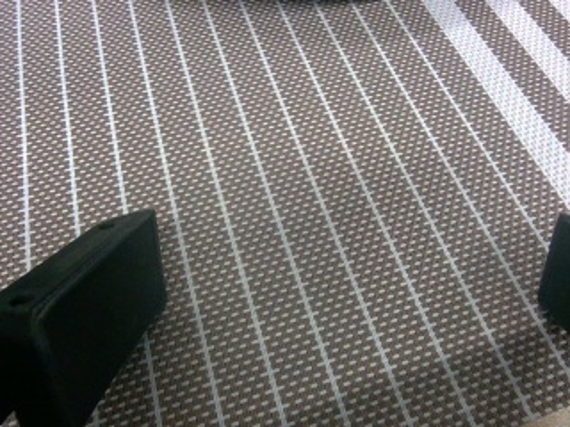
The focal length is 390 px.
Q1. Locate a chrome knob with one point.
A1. Not found.

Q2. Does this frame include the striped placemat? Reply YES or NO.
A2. YES.

